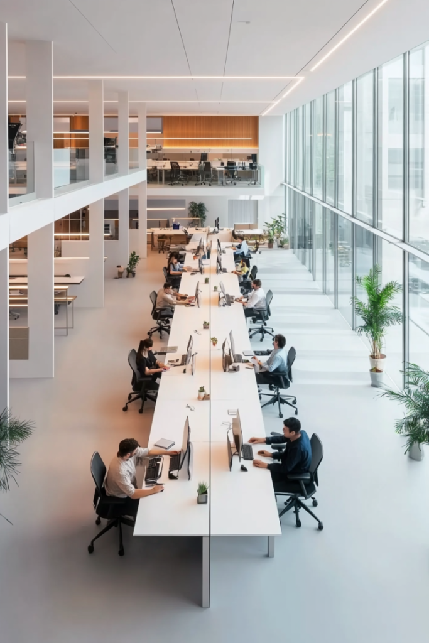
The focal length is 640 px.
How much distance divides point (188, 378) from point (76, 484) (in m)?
1.89

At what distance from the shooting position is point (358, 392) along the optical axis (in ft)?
30.0

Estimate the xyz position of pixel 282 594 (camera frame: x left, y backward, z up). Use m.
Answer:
(-0.51, -4.82, -2.07)

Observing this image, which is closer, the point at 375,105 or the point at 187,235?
the point at 375,105

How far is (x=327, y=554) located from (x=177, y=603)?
1375 millimetres

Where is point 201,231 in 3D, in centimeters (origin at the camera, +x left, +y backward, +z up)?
(49, -2370, 336)

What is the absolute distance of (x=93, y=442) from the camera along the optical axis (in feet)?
24.6

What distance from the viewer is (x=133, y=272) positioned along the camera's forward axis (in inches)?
721

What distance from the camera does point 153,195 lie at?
22.4 metres

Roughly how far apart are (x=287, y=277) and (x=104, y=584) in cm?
1383

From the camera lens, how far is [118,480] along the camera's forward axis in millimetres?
5219

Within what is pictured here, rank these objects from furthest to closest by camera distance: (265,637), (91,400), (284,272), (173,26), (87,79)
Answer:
(284,272) > (87,79) > (91,400) > (173,26) > (265,637)

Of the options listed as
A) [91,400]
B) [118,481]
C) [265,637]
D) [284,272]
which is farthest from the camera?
[284,272]

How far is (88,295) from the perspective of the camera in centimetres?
1432

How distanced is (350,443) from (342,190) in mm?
7672

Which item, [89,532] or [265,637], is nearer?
[265,637]

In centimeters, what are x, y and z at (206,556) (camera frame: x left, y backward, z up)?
(6, -467, -173)

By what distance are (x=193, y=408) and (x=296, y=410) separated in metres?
2.03

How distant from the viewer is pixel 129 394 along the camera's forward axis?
28.8ft

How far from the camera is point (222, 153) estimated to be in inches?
1030

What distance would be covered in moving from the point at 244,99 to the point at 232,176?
18.8ft

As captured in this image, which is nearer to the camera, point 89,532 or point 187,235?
point 89,532

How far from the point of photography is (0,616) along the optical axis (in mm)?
4609
